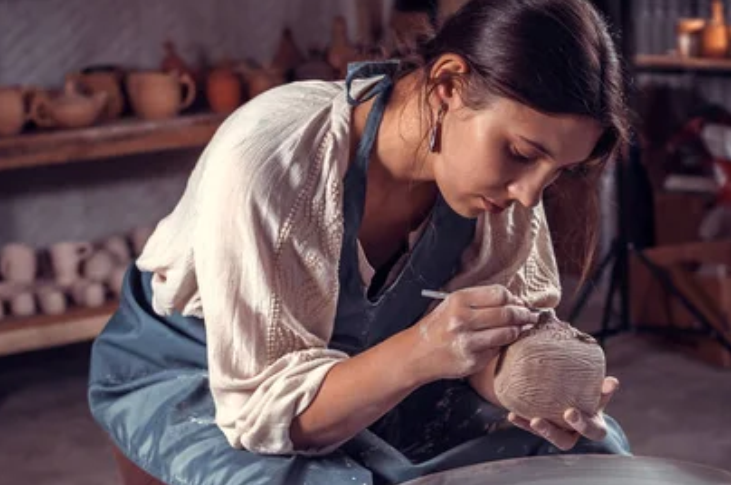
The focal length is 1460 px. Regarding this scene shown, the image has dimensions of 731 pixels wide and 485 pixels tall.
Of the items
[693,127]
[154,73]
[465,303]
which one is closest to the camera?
[465,303]

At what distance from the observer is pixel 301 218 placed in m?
1.76

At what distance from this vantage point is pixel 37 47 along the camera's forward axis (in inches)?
170

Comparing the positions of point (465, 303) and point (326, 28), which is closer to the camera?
point (465, 303)

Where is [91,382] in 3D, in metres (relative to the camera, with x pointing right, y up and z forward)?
(-0.38, -0.20, 2.02)

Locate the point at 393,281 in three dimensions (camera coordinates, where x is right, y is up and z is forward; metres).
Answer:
(0.04, -0.05, 1.92)

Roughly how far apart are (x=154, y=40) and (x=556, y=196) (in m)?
2.59

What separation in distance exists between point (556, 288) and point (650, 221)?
9.84ft

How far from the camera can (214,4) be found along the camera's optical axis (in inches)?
180

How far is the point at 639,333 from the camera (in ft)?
14.2

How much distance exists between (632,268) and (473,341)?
2.78m

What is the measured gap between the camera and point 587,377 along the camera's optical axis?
163 centimetres

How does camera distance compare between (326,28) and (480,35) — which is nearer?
(480,35)

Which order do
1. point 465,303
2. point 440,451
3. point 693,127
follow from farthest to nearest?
point 693,127 > point 440,451 > point 465,303

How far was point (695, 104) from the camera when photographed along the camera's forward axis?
16.9ft

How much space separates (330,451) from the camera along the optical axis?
1717 millimetres

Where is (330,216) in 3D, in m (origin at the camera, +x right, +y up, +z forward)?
(-0.04, 0.03, 1.78)

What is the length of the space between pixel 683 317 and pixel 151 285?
241 centimetres

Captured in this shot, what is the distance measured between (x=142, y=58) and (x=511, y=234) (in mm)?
2685

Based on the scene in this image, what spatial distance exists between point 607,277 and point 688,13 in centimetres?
106

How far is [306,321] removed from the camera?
1.78m

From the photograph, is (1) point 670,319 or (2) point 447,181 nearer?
(2) point 447,181

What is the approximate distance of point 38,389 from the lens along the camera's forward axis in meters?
4.21
